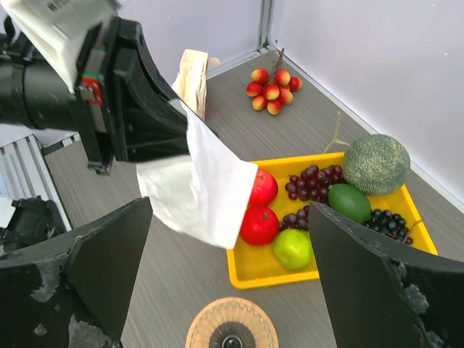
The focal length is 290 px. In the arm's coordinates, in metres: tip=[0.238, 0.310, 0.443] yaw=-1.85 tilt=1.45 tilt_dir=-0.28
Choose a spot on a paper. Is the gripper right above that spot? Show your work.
Paper: pixel (199, 192)
Where the gripper would land: (229, 244)
Offset right in the image ≈ -0.021 m
Offset up in the image ≈ 0.031 m
Image right, in the arm's axes = (cos(yaw), sin(yaw)) = (cos(-1.85), sin(-1.85)) = (-0.276, -0.961)
Image up, in the arm's axes = (-sin(yaw), cos(yaw)) = (0.961, -0.276)
Move = offset right × image right + offset up × image up = -0.021 × (-0.276, -0.961) + 0.031 × (0.961, -0.276) = (0.036, 0.012) m
New position = tip + move = (0.238, 0.310) + (0.036, 0.012) = (0.274, 0.322) m
Distance to move = √(0.036² + 0.012²) = 0.038 m
Lined up (within 0.02 m)? 0.038 ≥ 0.02, so no
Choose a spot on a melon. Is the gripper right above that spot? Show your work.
Melon: pixel (375, 159)
Where the gripper would land: (229, 244)
Offset right in the image ≈ 0.254 m
Offset up in the image ≈ 0.230 m
Image right, in the arm's axes = (cos(yaw), sin(yaw)) = (cos(-1.85), sin(-1.85)) = (-0.276, -0.961)
Image up, in the arm's axes = (-sin(yaw), cos(yaw)) = (0.961, -0.276)
Move = offset right × image right + offset up × image up = 0.254 × (-0.276, -0.961) + 0.230 × (0.961, -0.276) = (0.151, -0.308) m
New position = tip + move = (0.238, 0.310) + (0.151, -0.308) = (0.389, 0.002) m
Distance to move = √(0.151² + (-0.308)²) = 0.343 m
Lined up (within 0.02 m)? 0.343 ≥ 0.02, so no
